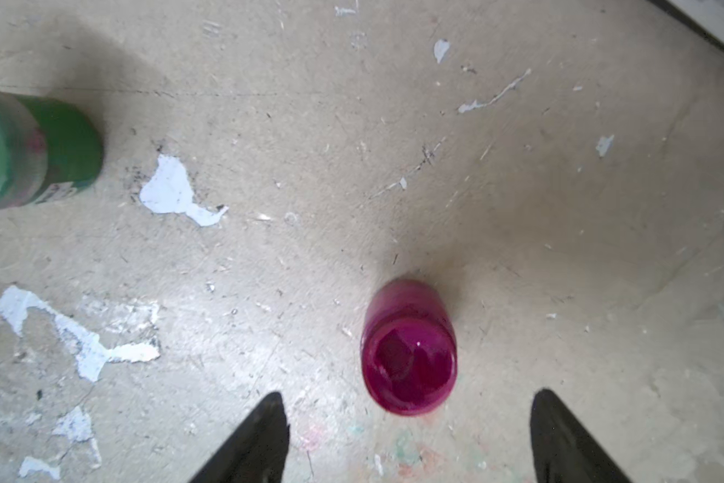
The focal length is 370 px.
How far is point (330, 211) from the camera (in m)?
0.141
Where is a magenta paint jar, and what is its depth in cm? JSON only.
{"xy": [407, 334], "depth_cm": 11.9}
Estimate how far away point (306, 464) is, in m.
0.153
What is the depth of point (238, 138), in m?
0.137
